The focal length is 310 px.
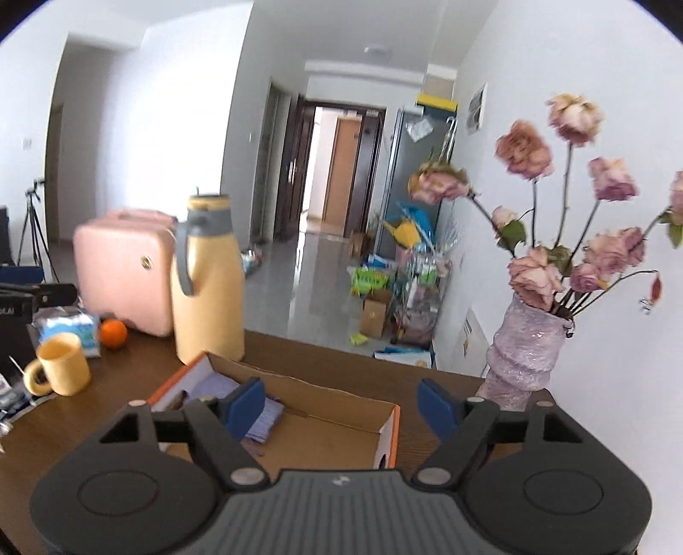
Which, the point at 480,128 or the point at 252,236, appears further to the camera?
the point at 252,236

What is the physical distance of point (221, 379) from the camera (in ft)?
1.595

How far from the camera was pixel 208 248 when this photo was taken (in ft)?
1.553

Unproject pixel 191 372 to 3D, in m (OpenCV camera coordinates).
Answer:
(-0.237, 0.099, 0.457)

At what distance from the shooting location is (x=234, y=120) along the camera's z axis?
2.418 m

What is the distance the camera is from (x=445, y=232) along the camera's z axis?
7.944ft

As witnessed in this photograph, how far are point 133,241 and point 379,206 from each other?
4.261 metres

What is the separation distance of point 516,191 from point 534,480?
134.9 cm

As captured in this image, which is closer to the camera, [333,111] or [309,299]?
[309,299]

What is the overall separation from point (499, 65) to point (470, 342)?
161.4 centimetres

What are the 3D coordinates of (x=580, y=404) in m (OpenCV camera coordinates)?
(0.520, 0.209, 0.527)

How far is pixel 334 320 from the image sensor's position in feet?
8.349

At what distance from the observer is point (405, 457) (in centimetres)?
44.8

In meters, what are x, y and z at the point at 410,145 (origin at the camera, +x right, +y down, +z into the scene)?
(0.637, -1.518, 2.625)

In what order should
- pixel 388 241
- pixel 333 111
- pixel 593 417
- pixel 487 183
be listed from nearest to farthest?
pixel 593 417 → pixel 487 183 → pixel 388 241 → pixel 333 111

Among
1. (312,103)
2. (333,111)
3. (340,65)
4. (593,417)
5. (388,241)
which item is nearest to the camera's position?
(593,417)

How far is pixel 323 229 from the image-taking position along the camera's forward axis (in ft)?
16.660

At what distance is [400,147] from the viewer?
2658mm

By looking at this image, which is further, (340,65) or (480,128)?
(340,65)

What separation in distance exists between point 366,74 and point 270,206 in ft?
7.610

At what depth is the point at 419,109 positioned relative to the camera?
2.514m

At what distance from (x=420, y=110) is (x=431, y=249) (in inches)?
58.20

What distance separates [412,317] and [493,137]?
130.2 centimetres
